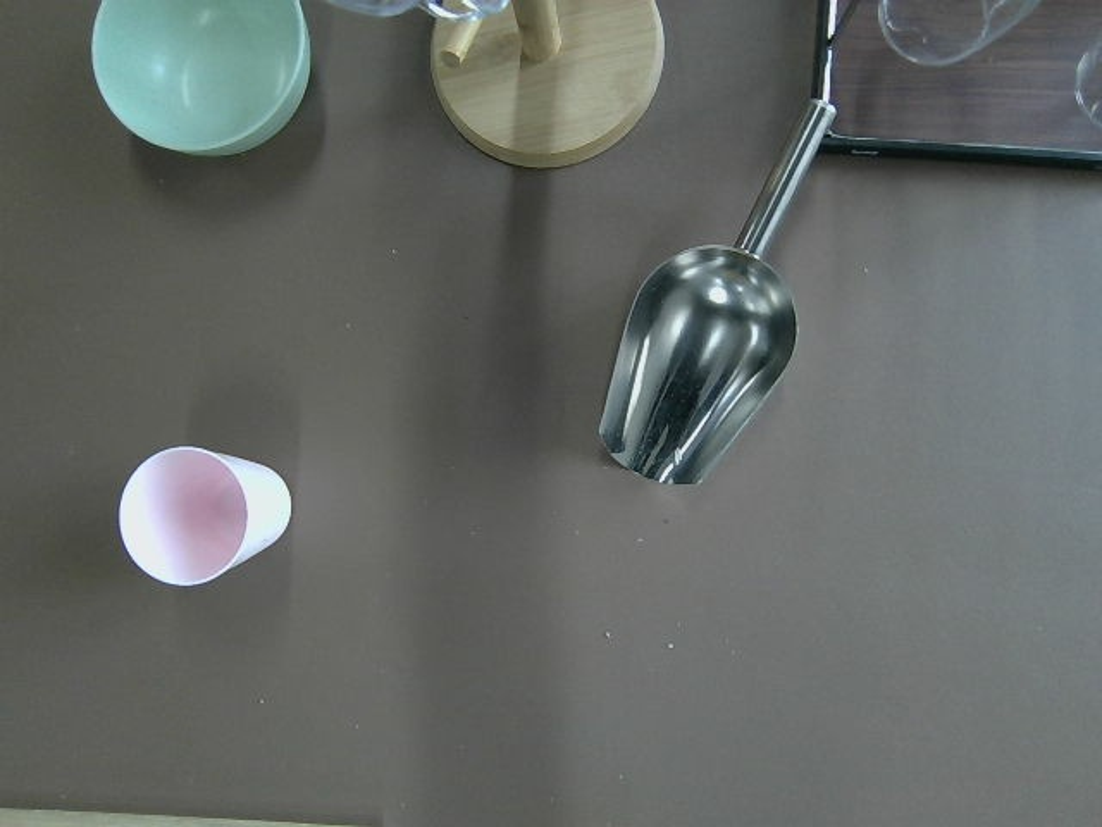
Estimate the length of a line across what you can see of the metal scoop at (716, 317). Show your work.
Real span: about 23.7 cm
Edge pixels: (639, 473), (824, 103)
Span in pixels = sqrt((824 - 639)^2 + (473 - 103)^2) = 414 px
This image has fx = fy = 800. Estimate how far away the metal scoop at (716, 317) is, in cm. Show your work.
Depth = focal length * real span / span in pixels = 800 * 23.7 / 414 = 45.8 cm
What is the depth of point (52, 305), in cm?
54.1
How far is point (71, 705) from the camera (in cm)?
52.8
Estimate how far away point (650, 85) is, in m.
0.503
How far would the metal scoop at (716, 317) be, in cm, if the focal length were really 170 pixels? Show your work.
Depth = focal length * real span / span in pixels = 170 * 23.7 / 414 = 9.7 cm
